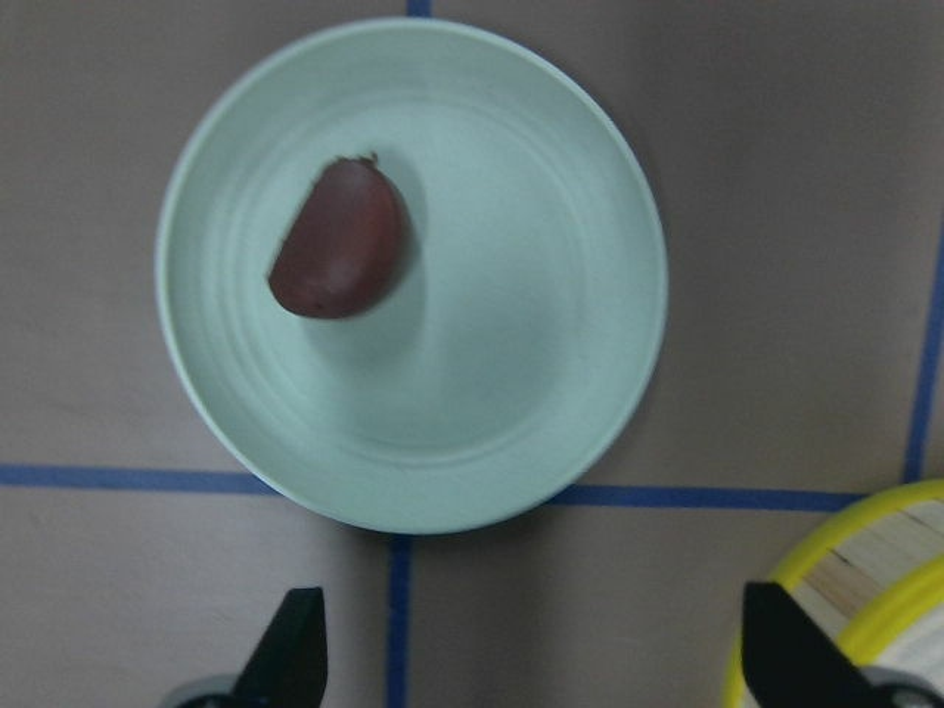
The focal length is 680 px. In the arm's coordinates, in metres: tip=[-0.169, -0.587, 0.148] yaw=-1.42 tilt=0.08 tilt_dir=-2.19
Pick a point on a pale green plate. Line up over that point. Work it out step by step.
Pale green plate: at (437, 412)
Spot straight below the gripper: (486, 435)
Offset right in the picture ≈ -0.022 m
Offset up in the picture ≈ 0.011 m
Picture right, in the arm's axes = (cos(yaw), sin(yaw)) = (cos(-1.42), sin(-1.42)) = (0.150, -0.989)
Picture up, in the arm's axes = (-sin(yaw), cos(yaw)) = (0.989, 0.150)
Move = offset right * picture right + offset up * picture up = -0.022 * (0.150, -0.989) + 0.011 * (0.989, 0.150) = (0.008, 0.023) m
Target = tip + move = (-0.169, -0.587) + (0.008, 0.023) = (-0.161, -0.564) m
Length of the move = sqrt(0.008^2 + 0.023^2) = 0.024 m
Lined up before moving (within 0.02 m)? 0.024 >= 0.02, so no
